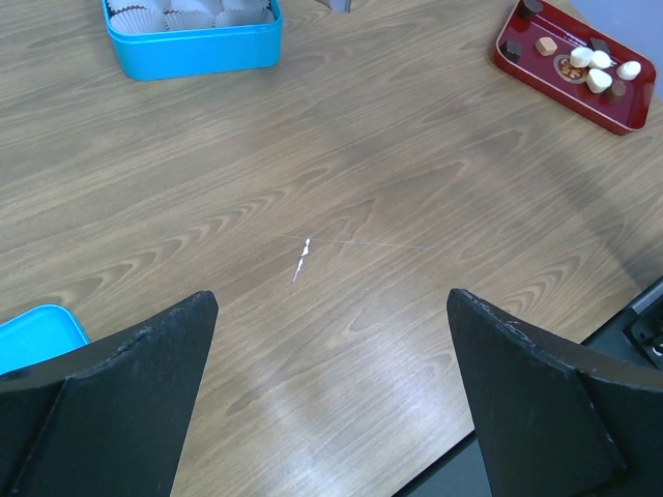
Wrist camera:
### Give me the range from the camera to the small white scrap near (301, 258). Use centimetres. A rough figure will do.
Estimated at 42 cm.

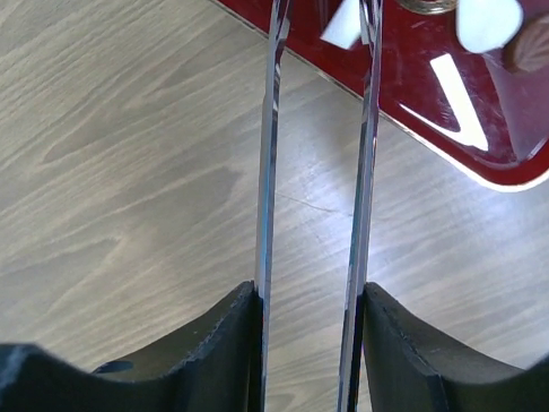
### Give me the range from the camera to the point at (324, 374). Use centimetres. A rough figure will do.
Estimated at 35 cm.

